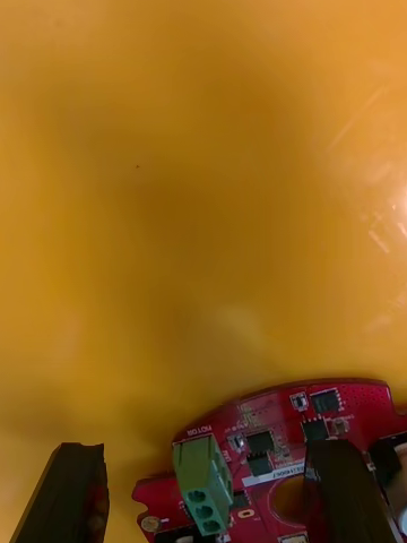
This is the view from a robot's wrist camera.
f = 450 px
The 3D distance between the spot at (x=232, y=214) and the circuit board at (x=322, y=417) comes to 0.057 meters.
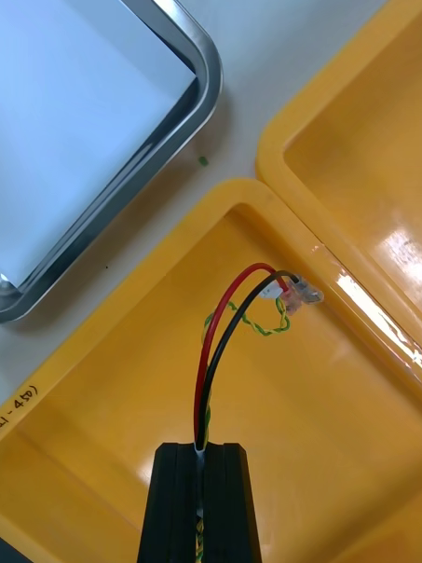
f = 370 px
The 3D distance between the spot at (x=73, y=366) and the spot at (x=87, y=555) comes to 0.172 meters.
